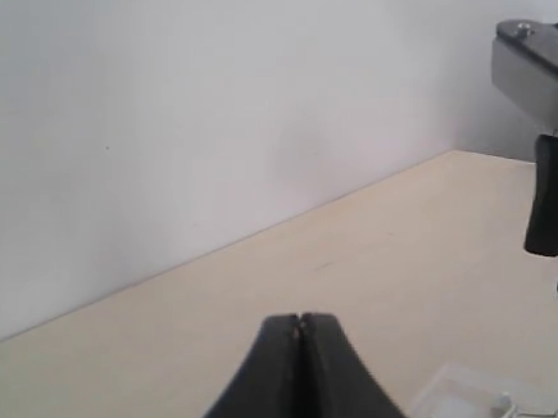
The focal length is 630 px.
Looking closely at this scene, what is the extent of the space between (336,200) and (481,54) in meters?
0.415

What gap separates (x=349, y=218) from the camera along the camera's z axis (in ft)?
2.852

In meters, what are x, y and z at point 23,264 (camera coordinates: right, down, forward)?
(-0.260, 0.057, 0.657)

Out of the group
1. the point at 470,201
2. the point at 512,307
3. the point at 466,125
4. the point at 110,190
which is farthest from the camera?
the point at 466,125

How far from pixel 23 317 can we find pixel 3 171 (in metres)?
0.158

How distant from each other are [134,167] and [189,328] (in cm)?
19.6

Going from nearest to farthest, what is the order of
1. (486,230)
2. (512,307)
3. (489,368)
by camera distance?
1. (489,368)
2. (512,307)
3. (486,230)

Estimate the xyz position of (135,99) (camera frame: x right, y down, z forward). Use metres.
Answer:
(-0.156, -0.120, 0.689)

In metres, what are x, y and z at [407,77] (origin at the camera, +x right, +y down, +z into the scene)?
(0.204, -0.209, 0.993)

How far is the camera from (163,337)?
0.625 metres

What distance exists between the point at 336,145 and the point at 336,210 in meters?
0.099

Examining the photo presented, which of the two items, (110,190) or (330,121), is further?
(330,121)

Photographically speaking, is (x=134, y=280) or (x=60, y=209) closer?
(x=60, y=209)

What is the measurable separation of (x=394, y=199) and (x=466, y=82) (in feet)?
1.059

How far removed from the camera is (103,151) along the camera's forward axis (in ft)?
2.234

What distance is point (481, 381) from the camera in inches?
20.31

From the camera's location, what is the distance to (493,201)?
0.879 metres

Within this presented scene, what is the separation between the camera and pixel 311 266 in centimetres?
74.5

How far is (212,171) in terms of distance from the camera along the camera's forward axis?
30.87 inches

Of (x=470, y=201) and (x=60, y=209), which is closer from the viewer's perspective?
(x=60, y=209)

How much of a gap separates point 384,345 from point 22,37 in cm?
44.0

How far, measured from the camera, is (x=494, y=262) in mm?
707

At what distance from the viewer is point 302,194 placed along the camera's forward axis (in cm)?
89.9
